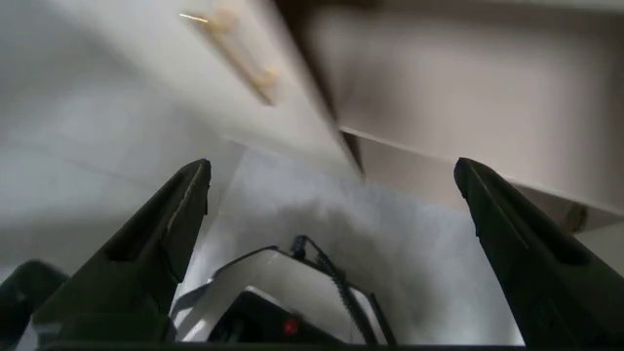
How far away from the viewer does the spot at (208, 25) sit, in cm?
about 27.2cm
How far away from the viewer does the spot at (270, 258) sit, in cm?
about 71.9cm
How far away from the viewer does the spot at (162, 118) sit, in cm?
about 70.8cm
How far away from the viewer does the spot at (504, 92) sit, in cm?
about 47.4cm
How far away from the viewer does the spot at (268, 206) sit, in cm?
about 98.5cm
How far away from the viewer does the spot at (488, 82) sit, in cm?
about 48.5cm
